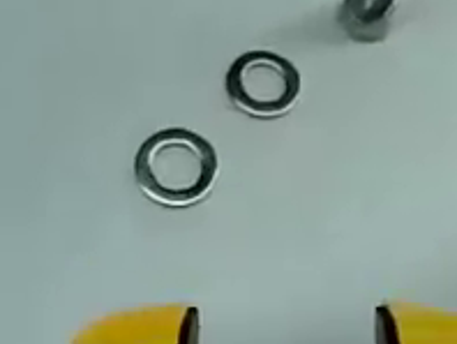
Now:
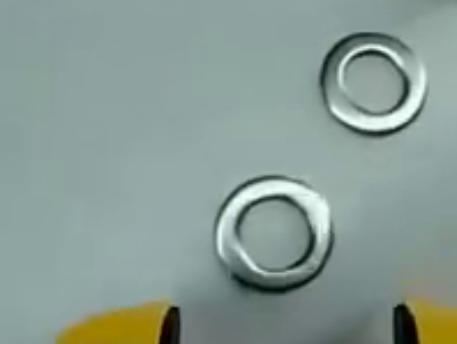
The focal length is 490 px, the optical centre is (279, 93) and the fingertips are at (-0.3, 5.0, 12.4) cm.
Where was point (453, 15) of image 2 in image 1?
[332, 51]
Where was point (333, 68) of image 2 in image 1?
[237, 70]
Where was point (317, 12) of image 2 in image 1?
[227, 30]
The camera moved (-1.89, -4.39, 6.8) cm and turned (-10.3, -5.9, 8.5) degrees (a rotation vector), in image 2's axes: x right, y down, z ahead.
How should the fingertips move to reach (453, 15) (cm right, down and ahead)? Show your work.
In image 1: (332, 51)
Lens distortion: too large to triangulate
Estimated depth ≈ 17.6 cm
Right of the camera ≈ 6.6 cm
Down from the camera ≈ -3.0 cm
Offset = (right, down, depth) - fingertips = (6.6, -3.0, 17.6) - (-0.3, 5.0, 12.4) = (6.9, -8.0, 5.2) cm
Between the fingers? no
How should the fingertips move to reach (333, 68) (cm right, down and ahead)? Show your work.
In image 1: (237, 70)
Lens distortion: small
With the camera's turn undone = (237, 70) rotated by (10.3, 5.9, -8.5) degrees = (277, -17)
Shift in y = -17 - 68 = -85 px
Pixels from centre = -17 - 93 = -110 px
Depth = (focal length * move down - pixels from centre * move ahead) / shift = (490 * (-4.39) - (-110) * 6.8) / (-85) = (-2151.1 - (-748)) / (-85) = -1403.1 / (-85) = 16.5 cm
Right of the camera = (x - centre x) * depth / focal length = (333 - 279) * 16.5 / 490 = 1.8 cm
Down from the camera = (y - centre y) * depth / focal length = (68 - 93) * 16.5 / 490 = -0.8 cm
Offset = (right, down, depth) - fingertips = (1.8, -0.8, 16.5) - (-0.3, 5.0, 12.4) = (2.1, -5.8, 4.1) cm
Between the fingers? no
